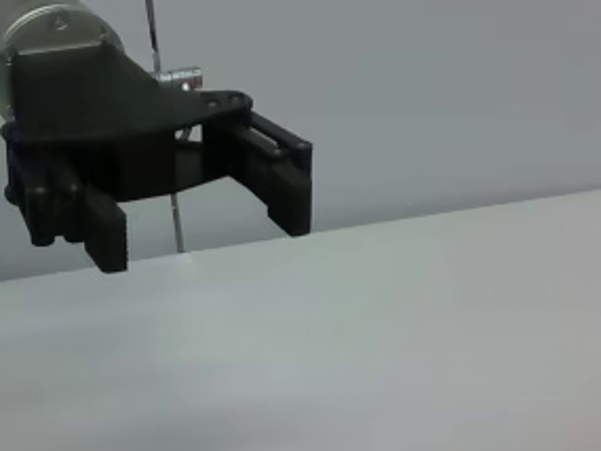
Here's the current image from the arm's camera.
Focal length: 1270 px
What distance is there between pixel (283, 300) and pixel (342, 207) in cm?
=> About 14.7 cm, straight-line.
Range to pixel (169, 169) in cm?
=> Pixel (169, 169) sits about 48.5 cm away.
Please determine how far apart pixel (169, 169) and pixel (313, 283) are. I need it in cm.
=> My estimate is 37.0 cm.
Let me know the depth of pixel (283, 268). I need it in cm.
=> Maybe 87.5 cm.
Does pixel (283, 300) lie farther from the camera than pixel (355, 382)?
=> yes
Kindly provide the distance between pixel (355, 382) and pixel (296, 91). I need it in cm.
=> Looks like 27.9 cm.
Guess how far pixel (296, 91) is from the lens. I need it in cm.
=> About 91.4 cm.
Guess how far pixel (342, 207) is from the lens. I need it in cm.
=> It's roughly 94.8 cm from the lens.
